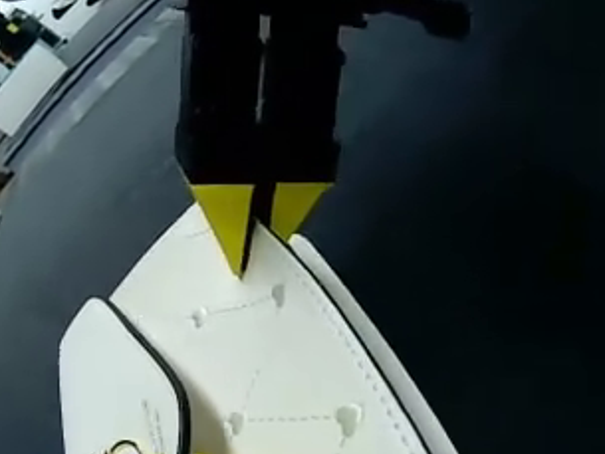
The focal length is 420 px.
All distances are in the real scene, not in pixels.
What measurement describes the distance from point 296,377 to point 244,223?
0.056 meters

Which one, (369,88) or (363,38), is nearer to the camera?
(369,88)

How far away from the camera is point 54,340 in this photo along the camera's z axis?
11.38 inches

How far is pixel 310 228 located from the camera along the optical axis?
22.1 centimetres

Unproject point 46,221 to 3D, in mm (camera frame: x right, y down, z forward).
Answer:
(-314, -18, 455)

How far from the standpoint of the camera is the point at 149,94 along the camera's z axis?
19.62 inches

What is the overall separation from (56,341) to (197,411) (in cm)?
22.8

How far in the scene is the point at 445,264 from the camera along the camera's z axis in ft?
0.565

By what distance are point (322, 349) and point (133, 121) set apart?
43.9 cm

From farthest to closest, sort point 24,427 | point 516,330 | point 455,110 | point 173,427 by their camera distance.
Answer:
point 24,427, point 455,110, point 516,330, point 173,427

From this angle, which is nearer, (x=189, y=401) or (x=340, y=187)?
(x=189, y=401)

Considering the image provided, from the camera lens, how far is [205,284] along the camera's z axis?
0.161 m

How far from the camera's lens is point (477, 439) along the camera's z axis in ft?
0.408

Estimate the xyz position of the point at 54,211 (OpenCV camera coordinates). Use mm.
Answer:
(-304, -30, 460)

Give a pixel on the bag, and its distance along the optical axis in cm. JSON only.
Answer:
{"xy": [336, 439], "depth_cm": 9.9}

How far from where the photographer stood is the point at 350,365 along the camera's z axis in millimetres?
108

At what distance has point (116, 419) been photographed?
13.6 cm

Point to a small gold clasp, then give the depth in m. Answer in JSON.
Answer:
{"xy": [118, 447], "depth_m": 0.128}

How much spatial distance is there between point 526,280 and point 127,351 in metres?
0.163
